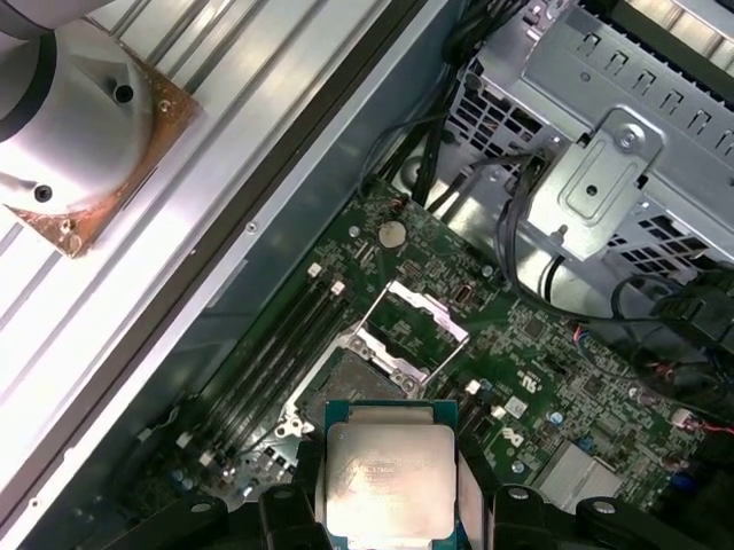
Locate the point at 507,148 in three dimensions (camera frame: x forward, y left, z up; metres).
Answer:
(0.313, -0.099, 0.091)

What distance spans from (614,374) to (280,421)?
0.240m

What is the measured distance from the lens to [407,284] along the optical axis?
0.331m

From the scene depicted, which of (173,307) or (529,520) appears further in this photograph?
(173,307)

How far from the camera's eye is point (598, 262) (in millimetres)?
344

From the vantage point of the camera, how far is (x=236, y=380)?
325mm

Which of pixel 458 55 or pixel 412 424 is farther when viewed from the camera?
pixel 458 55

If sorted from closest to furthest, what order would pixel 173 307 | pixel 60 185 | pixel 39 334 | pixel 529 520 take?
pixel 529 520, pixel 173 307, pixel 60 185, pixel 39 334

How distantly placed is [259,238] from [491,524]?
131 millimetres

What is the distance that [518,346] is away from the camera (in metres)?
0.326

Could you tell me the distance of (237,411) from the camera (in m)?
0.323

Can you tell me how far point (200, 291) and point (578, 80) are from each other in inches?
9.17

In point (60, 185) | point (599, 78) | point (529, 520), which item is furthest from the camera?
point (60, 185)

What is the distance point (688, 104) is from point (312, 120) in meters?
0.217

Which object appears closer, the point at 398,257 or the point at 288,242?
the point at 288,242

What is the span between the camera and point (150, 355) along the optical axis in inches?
7.06

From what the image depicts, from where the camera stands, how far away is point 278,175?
184 millimetres

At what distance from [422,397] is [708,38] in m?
0.358

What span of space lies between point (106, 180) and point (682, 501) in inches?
18.39

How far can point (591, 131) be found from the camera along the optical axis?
0.255m

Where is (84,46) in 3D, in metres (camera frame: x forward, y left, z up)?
(0.298, 0.186, 0.155)

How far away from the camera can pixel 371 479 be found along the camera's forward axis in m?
0.146

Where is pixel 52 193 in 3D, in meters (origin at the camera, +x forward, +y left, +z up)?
(0.325, 0.226, 0.063)
